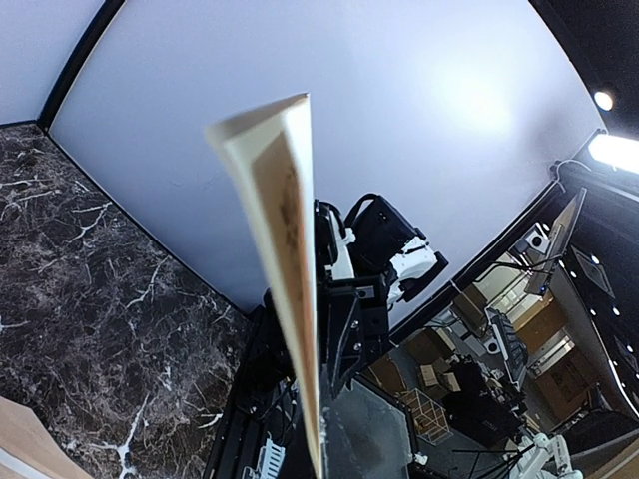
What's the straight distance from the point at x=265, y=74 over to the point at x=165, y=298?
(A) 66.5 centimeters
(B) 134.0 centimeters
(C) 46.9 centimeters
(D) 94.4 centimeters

(C)

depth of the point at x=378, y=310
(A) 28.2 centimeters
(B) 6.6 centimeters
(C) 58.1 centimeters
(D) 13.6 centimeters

(A)

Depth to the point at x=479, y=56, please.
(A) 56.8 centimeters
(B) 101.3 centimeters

(A)

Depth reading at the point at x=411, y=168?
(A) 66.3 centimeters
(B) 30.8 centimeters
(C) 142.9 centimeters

(A)

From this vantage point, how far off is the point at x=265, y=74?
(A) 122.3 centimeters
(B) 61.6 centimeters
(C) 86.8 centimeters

(B)

